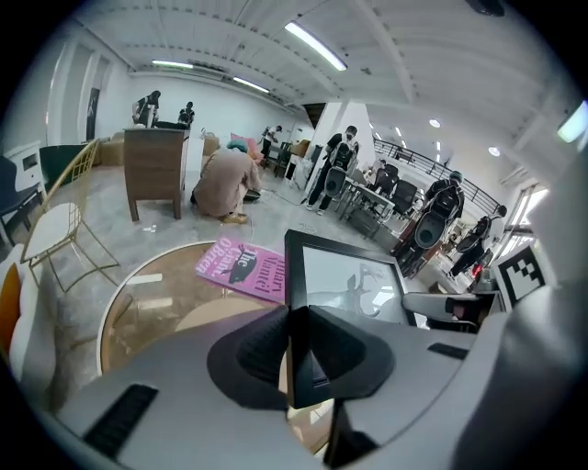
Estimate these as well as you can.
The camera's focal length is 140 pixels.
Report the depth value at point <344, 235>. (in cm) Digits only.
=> 194.9
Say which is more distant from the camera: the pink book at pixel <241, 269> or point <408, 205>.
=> point <408, 205>
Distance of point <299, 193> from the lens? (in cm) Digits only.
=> 298.4
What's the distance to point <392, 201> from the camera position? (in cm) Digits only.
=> 218.1
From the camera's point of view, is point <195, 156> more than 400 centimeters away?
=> no
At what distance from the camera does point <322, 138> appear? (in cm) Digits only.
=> 309.0
